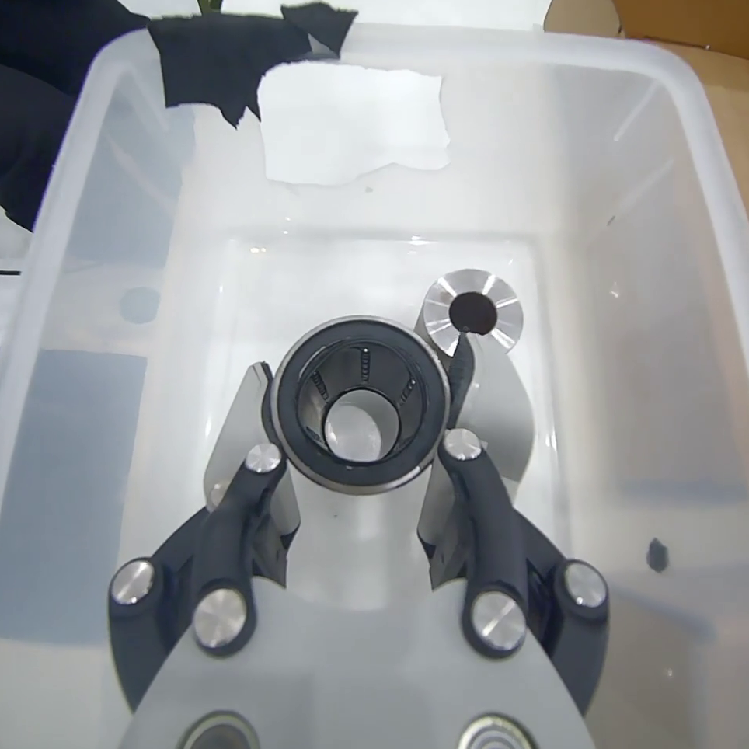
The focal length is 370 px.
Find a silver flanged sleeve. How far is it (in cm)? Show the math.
Pixel: (474, 315)
Opposite edges: (420, 316), (521, 306)
Apparent size = sqrt((521 - 420)^2 + (316 - 306)^2) = 101 px
Real size: about 3.9 cm
Distance from the camera = focal length * real size / apparent size = 370 * 3.9 / 101 = 14.3 cm
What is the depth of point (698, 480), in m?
0.100
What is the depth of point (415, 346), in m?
0.112
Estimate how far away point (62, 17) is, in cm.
37.9
